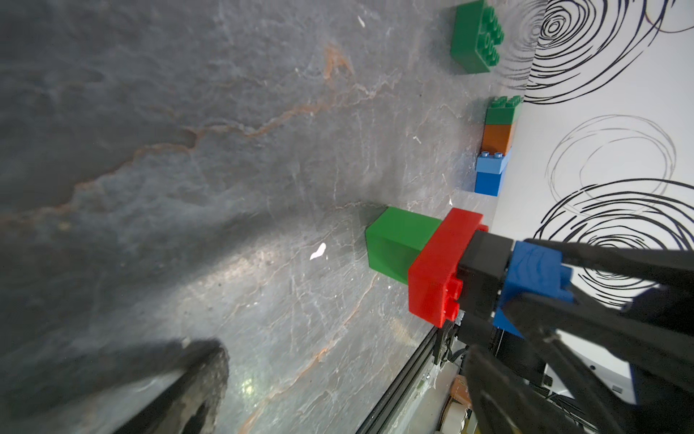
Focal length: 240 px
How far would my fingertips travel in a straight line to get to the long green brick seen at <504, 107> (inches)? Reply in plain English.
About 13.9in from the long green brick seen at <504, 107>.

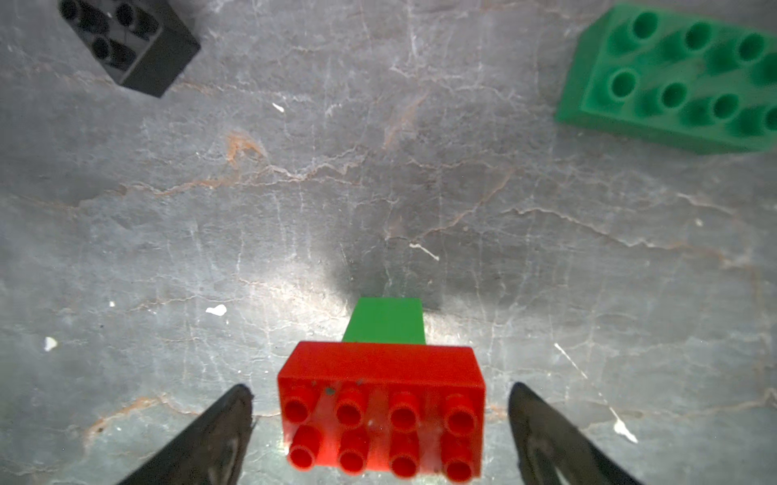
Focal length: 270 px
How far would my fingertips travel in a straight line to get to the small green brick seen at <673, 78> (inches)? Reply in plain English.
About 5.5in from the small green brick seen at <673, 78>.

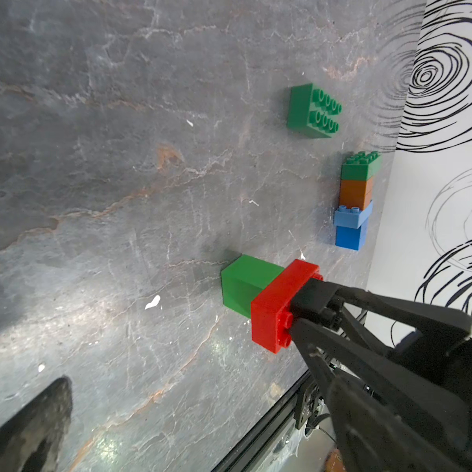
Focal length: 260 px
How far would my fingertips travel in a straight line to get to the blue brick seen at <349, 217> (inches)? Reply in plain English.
About 13.6in from the blue brick seen at <349, 217>.

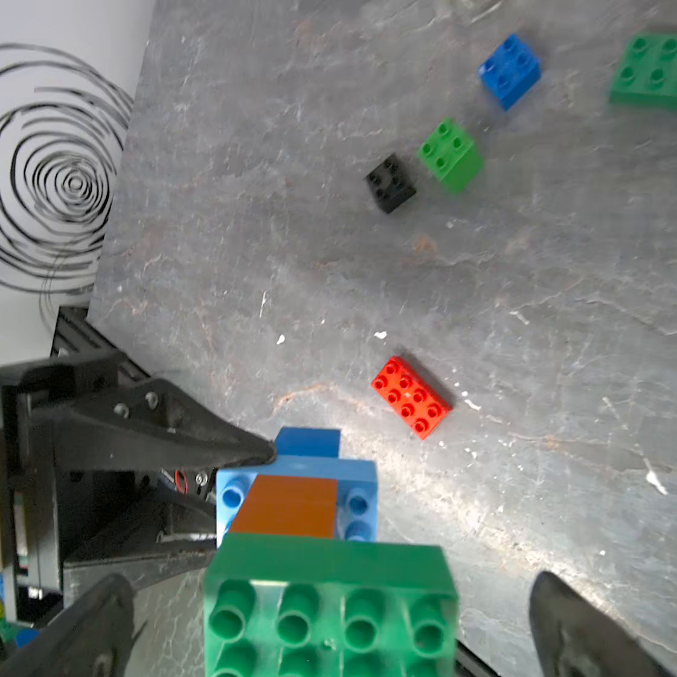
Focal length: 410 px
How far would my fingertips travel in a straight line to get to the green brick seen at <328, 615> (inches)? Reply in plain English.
About 0.4in from the green brick seen at <328, 615>.

